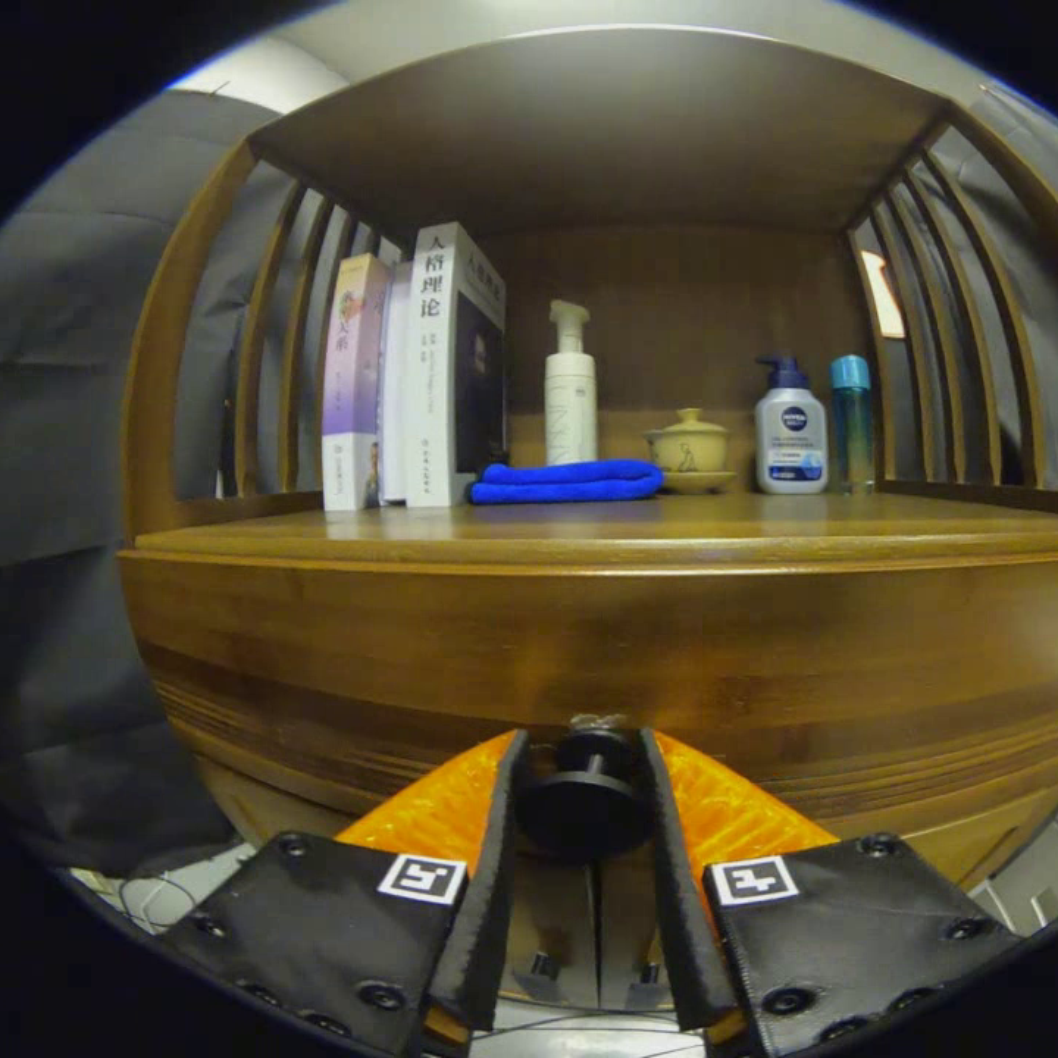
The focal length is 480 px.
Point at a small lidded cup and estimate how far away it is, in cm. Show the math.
Position in the image: (688, 447)
Endpoints: (651, 457), (728, 447)
Apparent size = √((728 − 651)² + (457 − 447)²) = 78 px
True size ≈ 6.7 cm
Distance from the camera = focal length × true size ÷ apparent size = 480 × 6.7 ÷ 78 = 41.2 cm
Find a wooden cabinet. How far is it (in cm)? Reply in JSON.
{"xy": [232, 647], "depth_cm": 16.7}
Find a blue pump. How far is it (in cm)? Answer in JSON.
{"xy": [783, 373], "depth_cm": 37.1}
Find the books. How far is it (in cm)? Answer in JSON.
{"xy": [415, 373], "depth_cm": 31.0}
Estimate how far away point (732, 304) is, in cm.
44.0
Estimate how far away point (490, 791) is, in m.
0.103
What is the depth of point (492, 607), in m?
0.148
